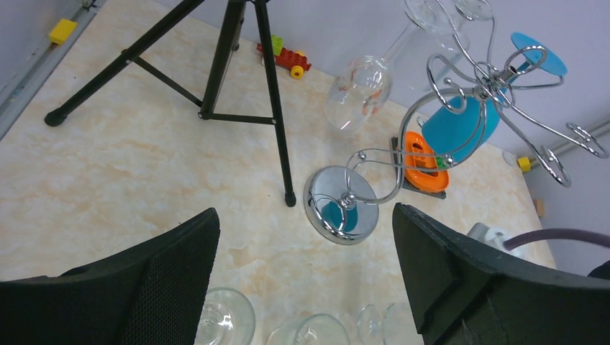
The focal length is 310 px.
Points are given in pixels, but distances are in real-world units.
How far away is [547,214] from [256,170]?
2.812 ft

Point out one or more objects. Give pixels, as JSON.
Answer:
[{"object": "clear wine glass", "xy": [357, 92]}]

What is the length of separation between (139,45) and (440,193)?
0.63 meters

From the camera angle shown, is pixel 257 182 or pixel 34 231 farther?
pixel 257 182

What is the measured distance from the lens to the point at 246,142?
541 mm

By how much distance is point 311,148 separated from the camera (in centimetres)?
59.8

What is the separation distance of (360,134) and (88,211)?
19.78 inches

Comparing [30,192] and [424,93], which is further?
[424,93]

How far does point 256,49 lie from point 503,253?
66.3 cm

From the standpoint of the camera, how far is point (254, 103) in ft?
1.94

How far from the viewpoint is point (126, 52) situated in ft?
1.16

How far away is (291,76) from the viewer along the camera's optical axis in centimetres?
67.1

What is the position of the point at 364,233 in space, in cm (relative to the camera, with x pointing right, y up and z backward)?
(9.4, -10.6, -54.2)

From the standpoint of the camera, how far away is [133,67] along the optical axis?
0.51 metres

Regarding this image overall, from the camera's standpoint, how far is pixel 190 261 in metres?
0.11

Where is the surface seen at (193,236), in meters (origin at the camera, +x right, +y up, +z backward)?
(-0.042, -0.023, -0.113)

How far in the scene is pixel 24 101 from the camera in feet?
1.37
